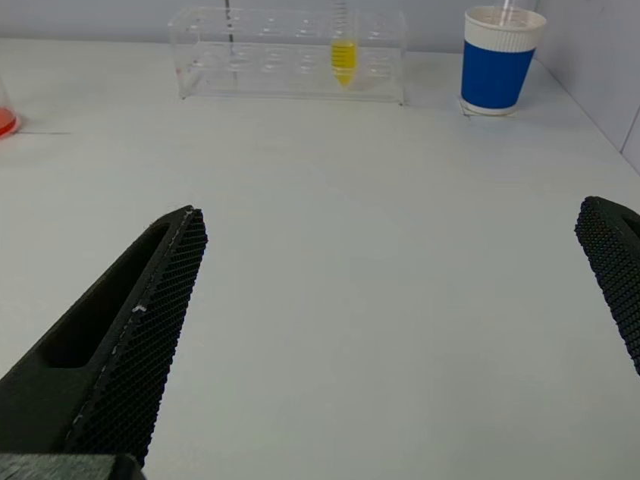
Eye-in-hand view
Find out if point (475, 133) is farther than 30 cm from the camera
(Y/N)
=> Y.
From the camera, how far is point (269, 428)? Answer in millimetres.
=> The estimated depth of point (269, 428) from the camera is 230 mm.
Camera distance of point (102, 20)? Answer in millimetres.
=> Along the camera's viewing axis, point (102, 20) is 670 mm out.
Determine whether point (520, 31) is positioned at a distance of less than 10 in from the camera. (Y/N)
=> N.
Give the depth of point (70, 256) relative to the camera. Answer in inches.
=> In this image, the depth of point (70, 256) is roughly 12.9 in.
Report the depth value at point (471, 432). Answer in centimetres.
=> From the lens, point (471, 432) is about 22.4 cm away.
